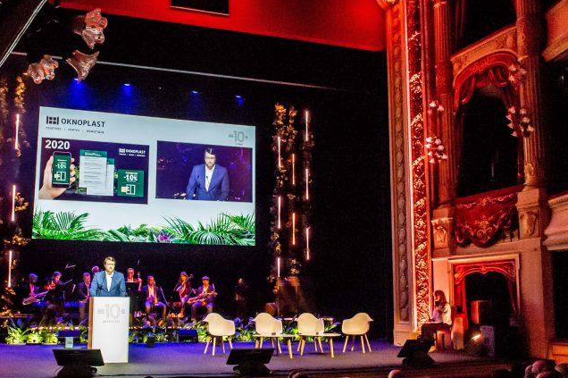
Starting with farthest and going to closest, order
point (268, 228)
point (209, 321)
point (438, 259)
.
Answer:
point (268, 228) → point (438, 259) → point (209, 321)

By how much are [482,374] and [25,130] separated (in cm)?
1014

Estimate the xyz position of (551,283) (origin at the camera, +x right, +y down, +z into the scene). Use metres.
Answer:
(4.41, 1.58, 9.40)

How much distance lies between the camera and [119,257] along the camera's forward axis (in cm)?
1231

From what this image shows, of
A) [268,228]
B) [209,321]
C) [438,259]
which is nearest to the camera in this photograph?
[209,321]

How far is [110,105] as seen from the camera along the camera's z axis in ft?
41.0

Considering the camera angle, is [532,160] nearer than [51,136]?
Yes

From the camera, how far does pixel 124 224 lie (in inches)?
472

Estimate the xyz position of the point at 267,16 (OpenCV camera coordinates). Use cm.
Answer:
(-36, -355, 1181)

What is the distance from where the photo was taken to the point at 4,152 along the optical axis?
11.6 meters

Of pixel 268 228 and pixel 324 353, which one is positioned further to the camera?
pixel 268 228

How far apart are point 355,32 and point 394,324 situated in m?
6.44

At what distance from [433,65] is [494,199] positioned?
10.8 ft

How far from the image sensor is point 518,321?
31.4 ft

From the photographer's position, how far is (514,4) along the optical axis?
35.2ft

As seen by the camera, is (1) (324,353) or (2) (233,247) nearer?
(1) (324,353)

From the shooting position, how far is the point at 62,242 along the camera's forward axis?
11827 mm

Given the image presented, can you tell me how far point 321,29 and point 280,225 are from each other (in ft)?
15.0

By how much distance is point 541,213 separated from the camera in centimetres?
952

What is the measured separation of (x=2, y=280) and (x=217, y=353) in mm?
5051

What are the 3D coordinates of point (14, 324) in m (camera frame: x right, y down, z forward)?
(-5.57, 2.80, 11.06)

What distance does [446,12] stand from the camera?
12014 millimetres

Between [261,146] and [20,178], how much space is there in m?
5.57
